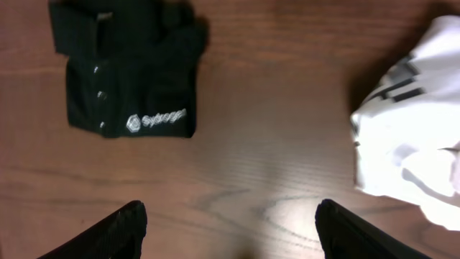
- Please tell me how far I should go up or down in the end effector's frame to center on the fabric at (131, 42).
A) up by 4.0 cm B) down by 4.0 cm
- A
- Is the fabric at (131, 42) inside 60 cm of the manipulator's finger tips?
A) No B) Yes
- B
